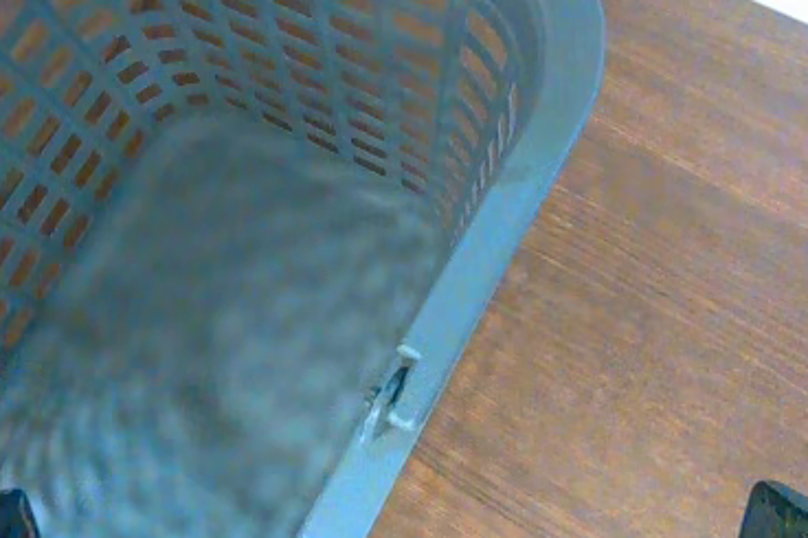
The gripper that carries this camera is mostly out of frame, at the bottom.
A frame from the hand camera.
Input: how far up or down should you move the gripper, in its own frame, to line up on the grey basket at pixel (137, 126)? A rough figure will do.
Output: 5 cm down.
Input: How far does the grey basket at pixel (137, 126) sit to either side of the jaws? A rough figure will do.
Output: 17 cm to the left.
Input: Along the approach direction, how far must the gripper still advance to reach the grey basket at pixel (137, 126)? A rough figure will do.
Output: ~40 cm.
